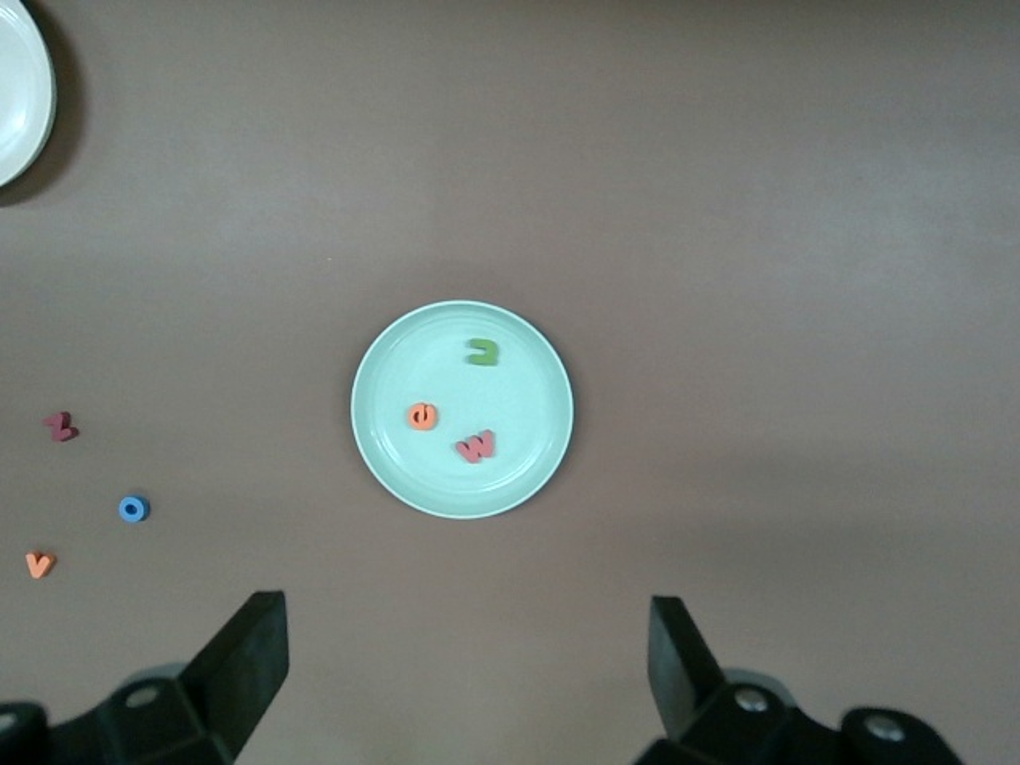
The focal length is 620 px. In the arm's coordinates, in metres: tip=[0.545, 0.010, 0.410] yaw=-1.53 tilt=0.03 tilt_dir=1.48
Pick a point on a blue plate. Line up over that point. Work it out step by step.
Blue plate: at (507, 389)
Spot straight below the gripper: (511, 400)
Offset right in the image ≈ -0.004 m
Offset up in the image ≈ 0.010 m
Image right, in the arm's axes = (cos(yaw), sin(yaw)) = (cos(-1.53), sin(-1.53)) = (0.041, -0.999)
Image up, in the arm's axes = (-sin(yaw), cos(yaw)) = (0.999, 0.041)
Move = offset right × image right + offset up × image up = -0.004 × (0.041, -0.999) + 0.010 × (0.999, 0.041) = (0.010, 0.004) m
Goal = tip + move = (0.545, 0.010) + (0.010, 0.004) = (0.555, 0.014) m
Length of the move = √(0.010² + 0.004²) = 0.011 m
Lined up already (within 0.02 m)? 0.011 < 0.02, so yes
